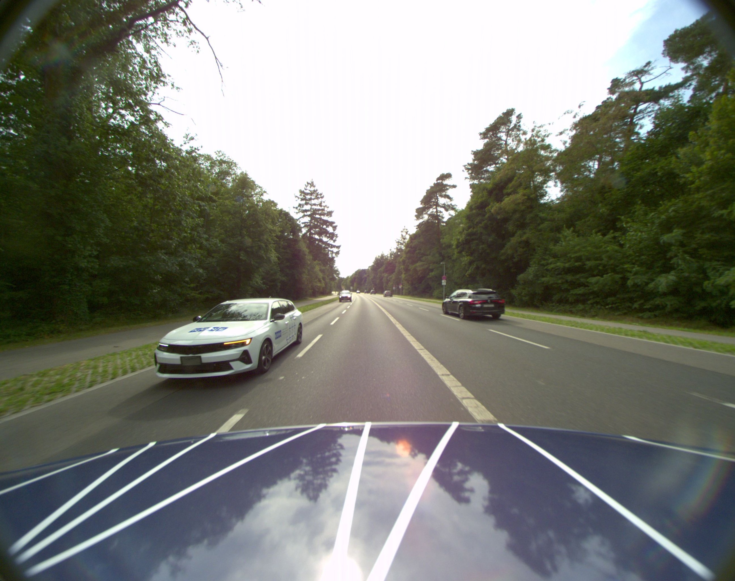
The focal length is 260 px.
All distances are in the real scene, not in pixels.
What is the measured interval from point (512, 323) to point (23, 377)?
1453 centimetres

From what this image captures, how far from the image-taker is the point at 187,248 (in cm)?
1601

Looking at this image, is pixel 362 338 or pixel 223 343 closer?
pixel 223 343

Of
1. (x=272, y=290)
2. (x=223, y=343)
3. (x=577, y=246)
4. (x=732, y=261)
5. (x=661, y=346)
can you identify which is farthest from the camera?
(x=272, y=290)

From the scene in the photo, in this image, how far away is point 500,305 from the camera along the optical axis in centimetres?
1002

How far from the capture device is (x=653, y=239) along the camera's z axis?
39.9ft

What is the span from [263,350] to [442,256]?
47430 mm

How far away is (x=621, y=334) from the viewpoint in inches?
342

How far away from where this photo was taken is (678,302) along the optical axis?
452 inches

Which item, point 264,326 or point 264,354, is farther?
point 264,326

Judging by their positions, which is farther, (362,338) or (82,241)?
(82,241)

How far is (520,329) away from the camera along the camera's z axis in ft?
32.5

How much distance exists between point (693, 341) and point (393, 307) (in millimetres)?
16424

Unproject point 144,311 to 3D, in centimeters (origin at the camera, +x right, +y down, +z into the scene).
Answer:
(-1259, 98, 1450)

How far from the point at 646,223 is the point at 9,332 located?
2703 centimetres

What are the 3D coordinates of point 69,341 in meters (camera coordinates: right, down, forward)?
(-10.35, 1.68, 8.94)

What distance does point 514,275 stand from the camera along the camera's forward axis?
27204mm

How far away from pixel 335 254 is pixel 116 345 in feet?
177

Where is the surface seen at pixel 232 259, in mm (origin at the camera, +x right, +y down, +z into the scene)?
(-10740, -2698, 20338)

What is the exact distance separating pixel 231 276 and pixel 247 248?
2564mm

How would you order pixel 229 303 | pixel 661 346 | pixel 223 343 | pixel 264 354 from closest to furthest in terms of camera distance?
pixel 223 343, pixel 264 354, pixel 661 346, pixel 229 303

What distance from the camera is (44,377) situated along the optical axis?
5.24 m

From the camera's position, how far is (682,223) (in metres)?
11.7
